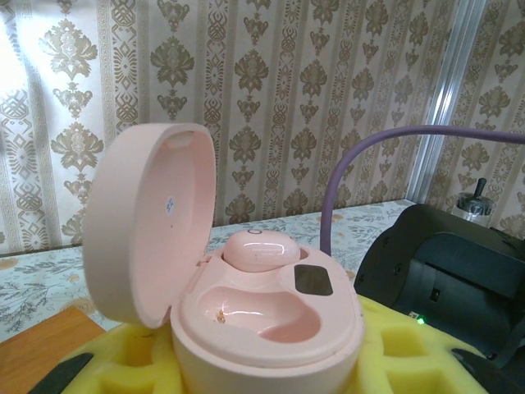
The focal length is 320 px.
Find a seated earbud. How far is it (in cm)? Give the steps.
Location: (252, 250)
Opposite edges: (223, 251), (299, 251)
Size in pixels = 299 - 223 = 76 px
Real size ≈ 2.0 cm
Depth = focal length × real size / size in pixels = 320 × 2.0 / 76 = 8.4 cm
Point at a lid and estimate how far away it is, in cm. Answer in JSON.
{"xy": [148, 221], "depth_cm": 6.6}
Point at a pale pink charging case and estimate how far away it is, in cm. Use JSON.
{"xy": [232, 307], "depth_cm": 6.9}
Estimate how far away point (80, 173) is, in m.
0.493
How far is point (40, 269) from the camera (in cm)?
44.7
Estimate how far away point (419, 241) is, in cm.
14.3
